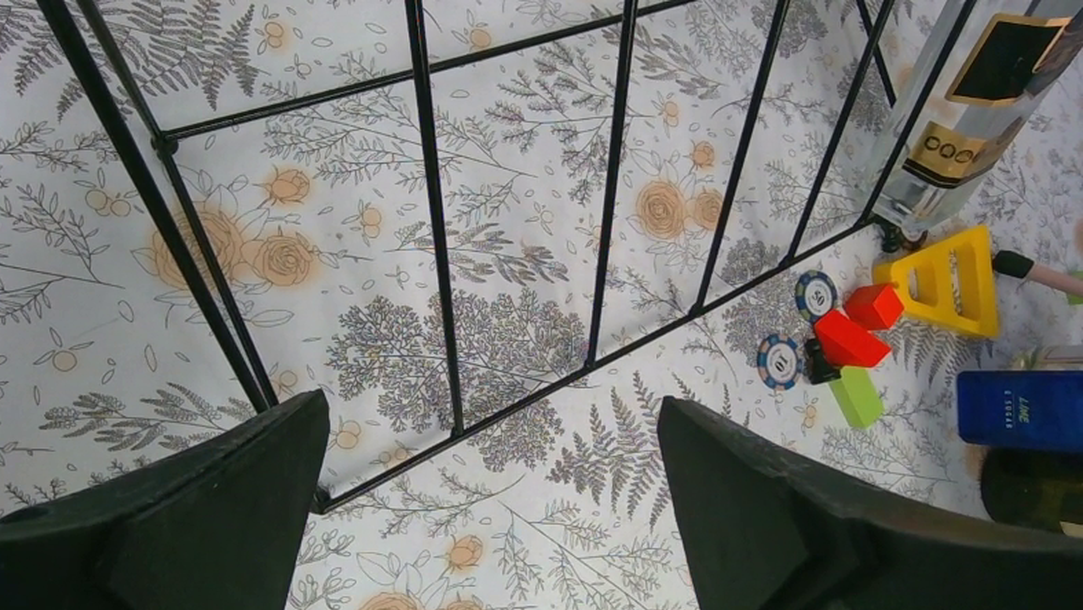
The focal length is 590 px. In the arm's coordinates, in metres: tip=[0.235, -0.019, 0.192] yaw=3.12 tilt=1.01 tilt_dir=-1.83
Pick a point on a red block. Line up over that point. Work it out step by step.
Red block: pixel (853, 350)
Going straight down, the gripper lands at: (375, 401)
Error right in the image ≈ 0.332 m
Error up in the image ≈ 0.035 m
Image right, in the arm's axes = (cos(yaw), sin(yaw)) = (cos(3.12), sin(3.12)) = (-1.000, 0.022)
Image up, in the arm's axes = (-sin(yaw), cos(yaw)) = (-0.022, -1.000)
Move = error right × image right + error up × image up = 0.332 × (-1.000, 0.022) + 0.035 × (-0.022, -1.000) = (-0.333, -0.028) m
New position = tip + move = (0.235, -0.019) + (-0.333, -0.028) = (-0.098, -0.047) m
Length of the move = √((-0.333)² + (-0.028)²) = 0.334 m
Lined up before the move (within 0.02 m)? 0.334 ≥ 0.02, so no
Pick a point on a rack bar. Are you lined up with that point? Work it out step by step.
Rack bar: pixel (599, 288)
Going straight down, the gripper lands at: (375, 401)
Error right in the image ≈ 0.127 m
Error up in the image ≈ 0.067 m
Image right, in the arm's axes = (cos(yaw), sin(yaw)) = (cos(3.12), sin(3.12)) = (-1.000, 0.022)
Image up, in the arm's axes = (-sin(yaw), cos(yaw)) = (-0.022, -1.000)
Move = error right × image right + error up × image up = 0.127 × (-1.000, 0.022) + 0.067 × (-0.022, -1.000) = (-0.128, -0.064) m
New position = tip + move = (0.235, -0.019) + (-0.128, -0.064) = (0.107, -0.083) m
Length of the move = √((-0.128)² + (-0.064)²) = 0.143 m
Lined up (within 0.02 m)? 0.143 ≥ 0.02, so no
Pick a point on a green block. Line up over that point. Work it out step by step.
Green block: pixel (858, 398)
Going straight down, the gripper lands at: (375, 401)
Error right in the image ≈ 0.349 m
Error up in the image ≈ 0.001 m
Image right, in the arm's axes = (cos(yaw), sin(yaw)) = (cos(3.12), sin(3.12)) = (-1.000, 0.022)
Image up, in the arm's axes = (-sin(yaw), cos(yaw)) = (-0.022, -1.000)
Move = error right × image right + error up × image up = 0.349 × (-1.000, 0.022) + 0.001 × (-0.022, -1.000) = (-0.349, 0.007) m
New position = tip + move = (0.235, -0.019) + (-0.349, 0.007) = (-0.114, -0.012) m
Length of the move = √((-0.349)² + 0.007²) = 0.349 m
Lined up before the move (within 0.02 m)? 0.349 ≥ 0.02, so no
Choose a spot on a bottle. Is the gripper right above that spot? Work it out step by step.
Bottle: pixel (1020, 41)
Going straight down, the gripper lands at: (375, 401)
Error right in the image ≈ 0.336 m
Error up in the image ≈ 0.203 m
Image right, in the arm's axes = (cos(yaw), sin(yaw)) = (cos(3.12), sin(3.12)) = (-1.000, 0.022)
Image up, in the arm's axes = (-sin(yaw), cos(yaw)) = (-0.022, -1.000)
Move = error right × image right + error up × image up = 0.336 × (-1.000, 0.022) + 0.203 × (-0.022, -1.000) = (-0.340, -0.196) m
New position = tip + move = (0.235, -0.019) + (-0.340, -0.196) = (-0.105, -0.215) m
Length of the move = √((-0.340)² + (-0.196)²) = 0.392 m
Lined up (within 0.02 m)? 0.392 ≥ 0.02, so no
